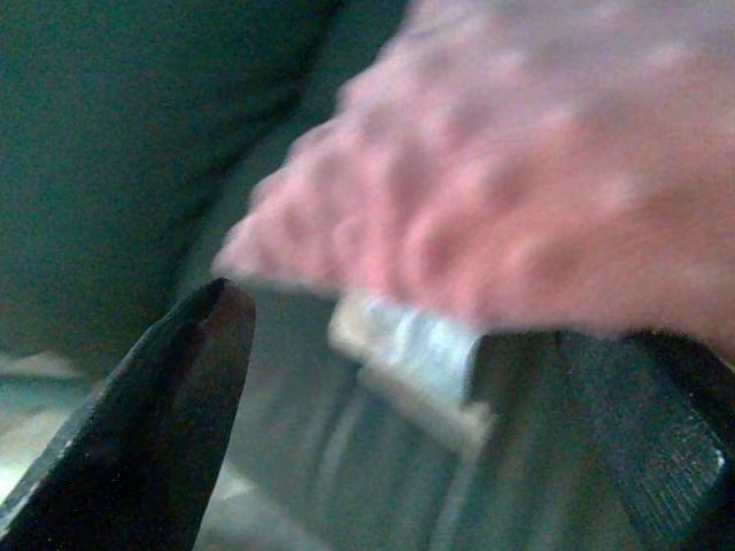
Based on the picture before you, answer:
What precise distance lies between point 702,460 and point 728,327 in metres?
0.02

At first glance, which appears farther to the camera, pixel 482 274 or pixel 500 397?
pixel 500 397

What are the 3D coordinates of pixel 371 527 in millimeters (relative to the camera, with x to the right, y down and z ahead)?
(2, 105, 189)

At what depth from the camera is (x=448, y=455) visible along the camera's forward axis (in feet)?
0.56

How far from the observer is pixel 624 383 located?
7.5 centimetres

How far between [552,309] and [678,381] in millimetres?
20

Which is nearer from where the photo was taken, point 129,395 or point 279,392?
point 129,395

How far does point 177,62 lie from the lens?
276 millimetres

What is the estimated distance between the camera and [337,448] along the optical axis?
19.9 cm

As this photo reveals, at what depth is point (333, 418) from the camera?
0.662 feet

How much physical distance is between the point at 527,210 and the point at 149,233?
0.839ft

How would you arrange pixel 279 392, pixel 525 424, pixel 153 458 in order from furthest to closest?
pixel 279 392
pixel 525 424
pixel 153 458

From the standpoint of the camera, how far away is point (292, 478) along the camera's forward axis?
0.703ft

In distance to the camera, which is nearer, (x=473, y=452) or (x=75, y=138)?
(x=473, y=452)

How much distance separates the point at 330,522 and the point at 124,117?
0.24 m

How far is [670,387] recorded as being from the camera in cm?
6.5

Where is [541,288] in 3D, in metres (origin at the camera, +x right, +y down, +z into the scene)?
(0.028, 0.003, 0.075)

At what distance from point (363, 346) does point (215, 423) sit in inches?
4.93

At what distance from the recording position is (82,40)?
0.26 m

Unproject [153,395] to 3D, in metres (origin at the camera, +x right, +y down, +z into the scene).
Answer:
(-0.029, 0.017, 0.062)

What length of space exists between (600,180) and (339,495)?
17.6 cm

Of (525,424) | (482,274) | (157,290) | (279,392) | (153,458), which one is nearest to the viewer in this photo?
(153,458)

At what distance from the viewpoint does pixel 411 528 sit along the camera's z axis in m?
0.18
